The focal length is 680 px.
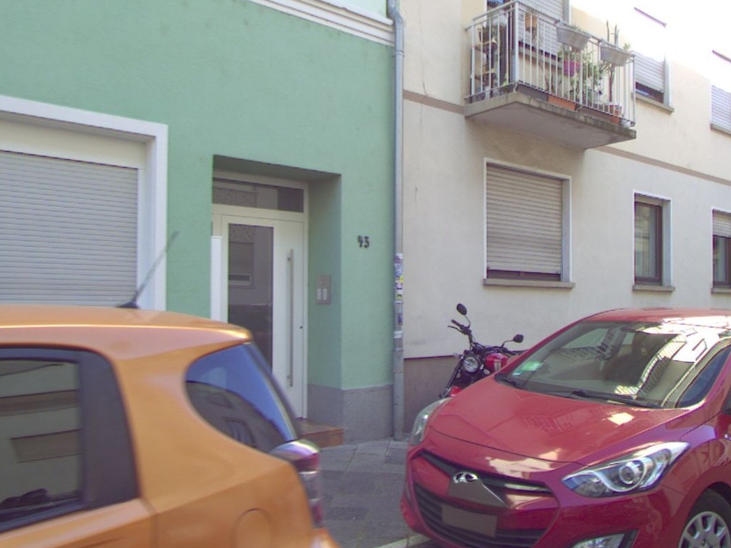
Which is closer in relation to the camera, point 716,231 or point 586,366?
point 586,366

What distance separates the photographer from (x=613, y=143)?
406 inches

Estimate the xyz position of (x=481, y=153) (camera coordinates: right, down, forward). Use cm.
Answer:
(143, -141, 838)

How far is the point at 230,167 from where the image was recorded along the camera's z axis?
268 inches

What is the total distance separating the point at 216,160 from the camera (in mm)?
6536

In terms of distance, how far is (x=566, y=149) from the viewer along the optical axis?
9556mm

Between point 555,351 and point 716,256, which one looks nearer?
point 555,351

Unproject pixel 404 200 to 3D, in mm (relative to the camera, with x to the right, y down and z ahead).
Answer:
(428, -756, 7409)

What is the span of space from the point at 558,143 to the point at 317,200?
391 cm

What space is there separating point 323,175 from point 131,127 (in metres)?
2.21

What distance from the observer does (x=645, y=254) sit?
38.8 feet

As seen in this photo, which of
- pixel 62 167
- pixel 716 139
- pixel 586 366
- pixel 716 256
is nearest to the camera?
pixel 586 366

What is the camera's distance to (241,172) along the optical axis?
6.94 m

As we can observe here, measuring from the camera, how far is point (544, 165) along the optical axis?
919 cm

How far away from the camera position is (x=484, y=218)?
841 centimetres

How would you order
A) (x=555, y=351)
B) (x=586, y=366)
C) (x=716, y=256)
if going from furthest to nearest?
(x=716, y=256), (x=555, y=351), (x=586, y=366)

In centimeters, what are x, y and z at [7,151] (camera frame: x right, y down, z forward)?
(-268, -89, 519)

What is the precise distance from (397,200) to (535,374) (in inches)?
129

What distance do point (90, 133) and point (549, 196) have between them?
6.16 m

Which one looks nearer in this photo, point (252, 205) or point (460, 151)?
point (252, 205)

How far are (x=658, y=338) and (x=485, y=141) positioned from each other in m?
4.59

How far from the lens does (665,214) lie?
1157 cm

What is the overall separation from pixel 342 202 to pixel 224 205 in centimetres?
118
